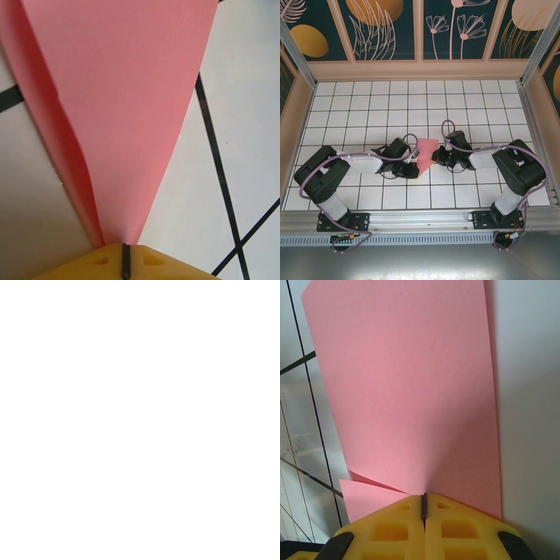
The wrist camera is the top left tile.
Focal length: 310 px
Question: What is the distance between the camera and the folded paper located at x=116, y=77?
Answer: 0.083 meters

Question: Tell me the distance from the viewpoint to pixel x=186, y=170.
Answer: 0.107 meters

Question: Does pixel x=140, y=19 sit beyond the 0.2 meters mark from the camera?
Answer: No

